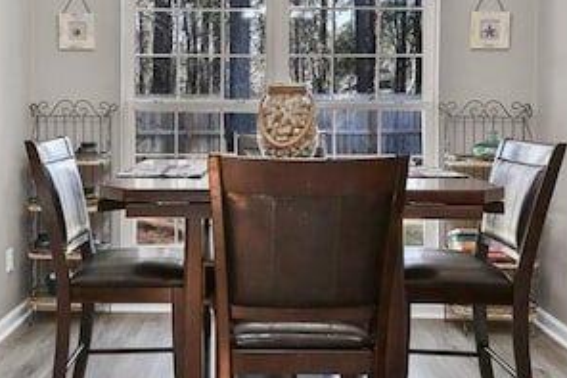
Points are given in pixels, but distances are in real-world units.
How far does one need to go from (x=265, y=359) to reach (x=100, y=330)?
7.30 ft

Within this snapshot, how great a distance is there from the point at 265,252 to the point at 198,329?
61 cm

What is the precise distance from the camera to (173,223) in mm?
4409

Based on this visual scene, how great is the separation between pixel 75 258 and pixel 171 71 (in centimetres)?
119

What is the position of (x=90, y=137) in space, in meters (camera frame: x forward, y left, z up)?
(4.27, 1.11, 0.30)

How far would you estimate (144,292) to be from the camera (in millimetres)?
2459

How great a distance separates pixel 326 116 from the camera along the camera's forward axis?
4.39 m

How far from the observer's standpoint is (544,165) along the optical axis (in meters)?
2.49

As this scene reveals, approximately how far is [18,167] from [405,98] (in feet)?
7.16

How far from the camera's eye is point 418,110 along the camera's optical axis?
4349 mm

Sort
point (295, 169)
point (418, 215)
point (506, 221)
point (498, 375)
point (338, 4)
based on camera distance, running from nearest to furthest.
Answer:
point (295, 169)
point (418, 215)
point (506, 221)
point (498, 375)
point (338, 4)

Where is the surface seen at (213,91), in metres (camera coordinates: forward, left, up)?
(4.34, 0.41, 0.57)

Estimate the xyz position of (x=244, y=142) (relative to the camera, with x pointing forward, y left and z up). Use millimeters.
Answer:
(3358, 177, 206)

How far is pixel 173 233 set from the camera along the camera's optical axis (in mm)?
4426

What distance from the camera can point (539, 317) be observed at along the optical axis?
4178mm

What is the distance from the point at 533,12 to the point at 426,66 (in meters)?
0.65

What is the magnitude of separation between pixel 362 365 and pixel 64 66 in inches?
113

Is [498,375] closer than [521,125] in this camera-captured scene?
Yes

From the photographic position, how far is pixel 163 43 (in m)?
4.30

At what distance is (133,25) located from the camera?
4.25 meters

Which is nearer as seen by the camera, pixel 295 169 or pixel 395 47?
pixel 295 169

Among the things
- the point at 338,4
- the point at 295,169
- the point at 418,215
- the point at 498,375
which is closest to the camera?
the point at 295,169

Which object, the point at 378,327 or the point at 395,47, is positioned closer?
the point at 378,327
